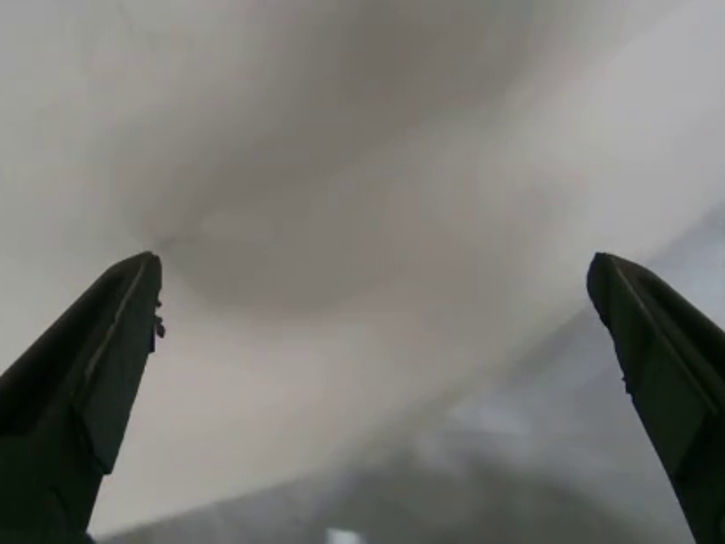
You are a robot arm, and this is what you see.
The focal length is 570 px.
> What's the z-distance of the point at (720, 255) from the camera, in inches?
I'd estimate 24.8 in.
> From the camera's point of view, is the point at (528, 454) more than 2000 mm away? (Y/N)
N
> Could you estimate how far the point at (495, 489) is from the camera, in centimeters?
Close to 70.8 cm.
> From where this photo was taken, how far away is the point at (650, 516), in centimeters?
I'd estimate 62.6 cm.
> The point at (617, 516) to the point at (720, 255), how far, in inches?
That's roughly 12.0 in.
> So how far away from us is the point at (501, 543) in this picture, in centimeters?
Around 69.5 cm.
